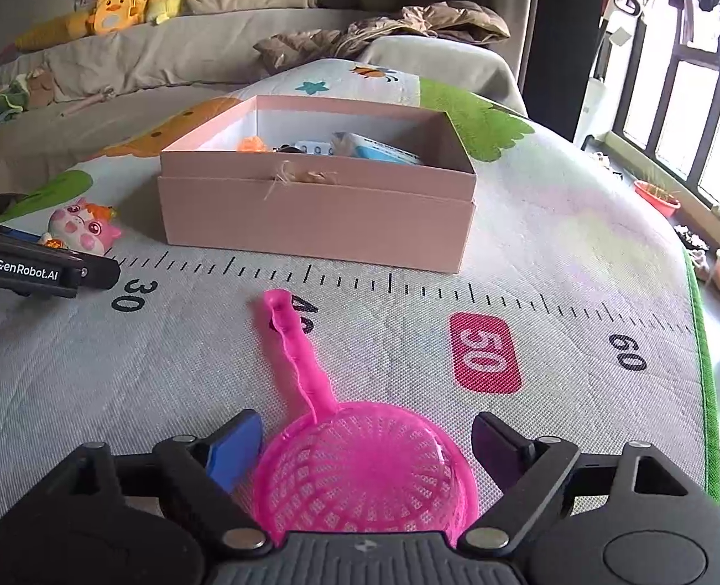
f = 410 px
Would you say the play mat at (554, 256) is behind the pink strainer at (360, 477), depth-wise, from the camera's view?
Yep.
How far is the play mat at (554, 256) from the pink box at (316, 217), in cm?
18.6 cm.
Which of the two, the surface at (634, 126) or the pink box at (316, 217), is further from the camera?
The surface at (634, 126).
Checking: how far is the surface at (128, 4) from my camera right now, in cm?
118.0 cm.
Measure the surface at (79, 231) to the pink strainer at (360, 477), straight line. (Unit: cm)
22.6 cm.
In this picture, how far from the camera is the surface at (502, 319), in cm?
22.9 cm.
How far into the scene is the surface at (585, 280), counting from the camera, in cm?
27.6 cm.
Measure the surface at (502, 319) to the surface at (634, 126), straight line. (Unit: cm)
380.8 cm.
